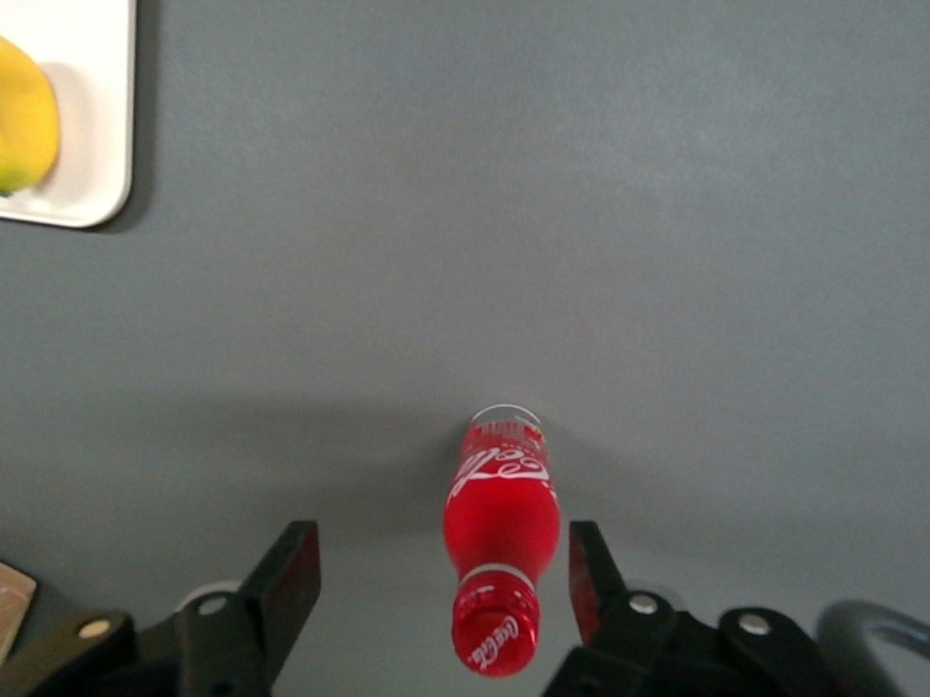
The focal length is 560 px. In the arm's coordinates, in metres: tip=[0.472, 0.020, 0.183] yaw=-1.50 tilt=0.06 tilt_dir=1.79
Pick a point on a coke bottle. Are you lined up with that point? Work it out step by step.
Coke bottle: pixel (500, 540)
Where the gripper would land: (476, 393)
Gap right in the image ~ 0.017 m
Gap up in the image ~ -0.021 m
Image right, in the arm's axes = (cos(yaw), sin(yaw)) = (cos(-1.50), sin(-1.50)) = (0.071, -0.997)
Image up, in the arm's axes = (-sin(yaw), cos(yaw)) = (0.997, 0.071)
Move = gap right * image right + gap up * image up = 0.017 * (0.071, -0.997) + (-0.021) * (0.997, 0.071) = (-0.020, -0.018) m
New position = tip + move = (0.472, 0.020) + (-0.020, -0.018) = (0.452, 0.002) m
Distance to move = sqrt((-0.020)**2 + (-0.018)**2) = 0.027 m
Lined up (within 0.02 m)? 0.027 >= 0.02, so no
